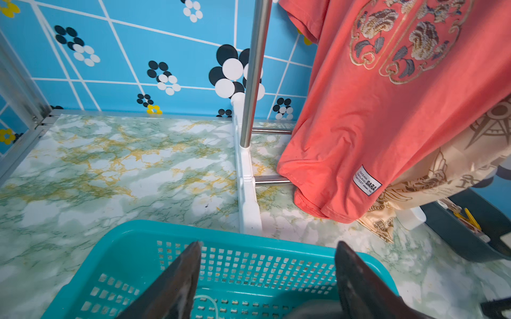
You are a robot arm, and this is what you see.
Hey, is the teal basket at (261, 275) within 39cm of your fingertips right now? (yes/no)
=> Yes.
